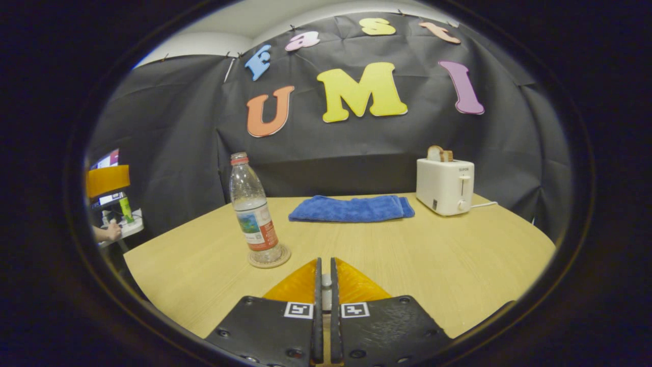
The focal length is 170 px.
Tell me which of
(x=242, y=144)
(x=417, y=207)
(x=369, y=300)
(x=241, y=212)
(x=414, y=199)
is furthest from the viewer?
(x=242, y=144)

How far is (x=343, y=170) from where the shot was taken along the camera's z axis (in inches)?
26.38

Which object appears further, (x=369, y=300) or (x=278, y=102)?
(x=278, y=102)

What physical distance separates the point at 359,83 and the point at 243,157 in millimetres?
628

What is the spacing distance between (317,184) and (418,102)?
0.592 metres

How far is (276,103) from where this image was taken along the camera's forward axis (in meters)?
0.718

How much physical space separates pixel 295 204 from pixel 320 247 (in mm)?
362

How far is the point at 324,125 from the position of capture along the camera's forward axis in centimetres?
66.0

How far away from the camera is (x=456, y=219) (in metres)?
0.349

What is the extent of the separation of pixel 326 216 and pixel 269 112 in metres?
0.673

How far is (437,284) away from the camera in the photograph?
0.162 meters

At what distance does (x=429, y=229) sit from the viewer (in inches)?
13.31

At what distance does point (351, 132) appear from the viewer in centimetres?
63.3

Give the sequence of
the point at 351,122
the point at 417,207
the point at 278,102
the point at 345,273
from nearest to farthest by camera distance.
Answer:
the point at 345,273 → the point at 417,207 → the point at 351,122 → the point at 278,102

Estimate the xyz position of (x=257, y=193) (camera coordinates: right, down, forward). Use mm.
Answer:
(-111, 13, 244)

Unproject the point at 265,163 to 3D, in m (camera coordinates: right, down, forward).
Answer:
(-0.315, -0.129, 0.771)

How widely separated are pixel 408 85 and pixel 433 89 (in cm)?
11.1

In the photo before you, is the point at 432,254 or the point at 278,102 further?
the point at 278,102

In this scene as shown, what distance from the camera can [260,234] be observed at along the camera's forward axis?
24.7 centimetres

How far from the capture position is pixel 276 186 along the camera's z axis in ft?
2.591

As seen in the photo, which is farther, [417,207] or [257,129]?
[257,129]

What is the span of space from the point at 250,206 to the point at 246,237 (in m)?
0.068

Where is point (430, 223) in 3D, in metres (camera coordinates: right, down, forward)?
(0.275, 0.112, 0.366)
